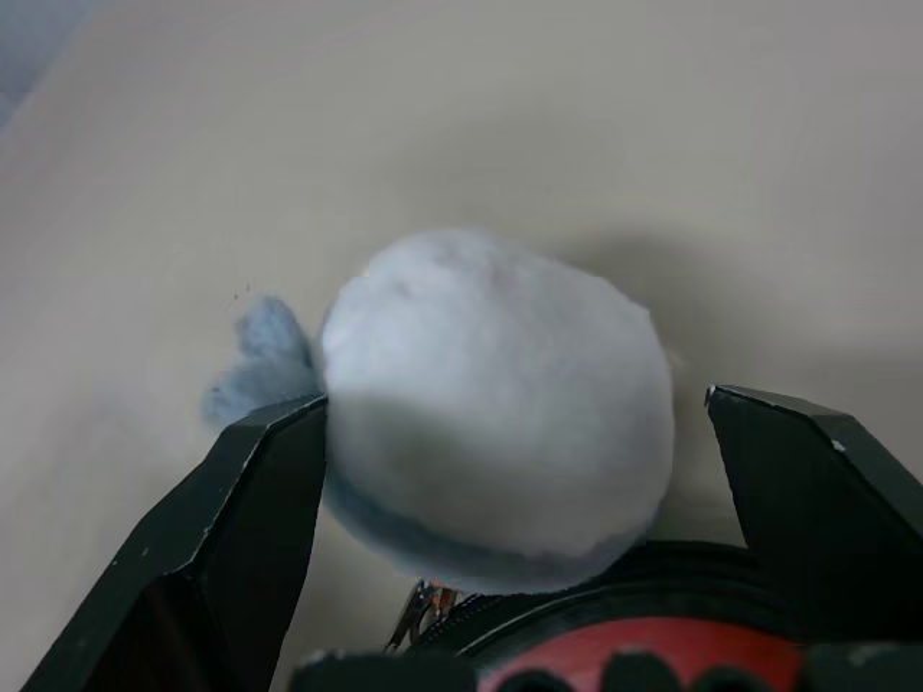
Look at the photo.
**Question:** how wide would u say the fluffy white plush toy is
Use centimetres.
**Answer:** 5.8 cm

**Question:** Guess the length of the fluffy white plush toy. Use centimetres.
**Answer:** 9.3 cm

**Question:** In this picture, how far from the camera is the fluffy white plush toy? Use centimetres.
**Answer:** 8.8 cm

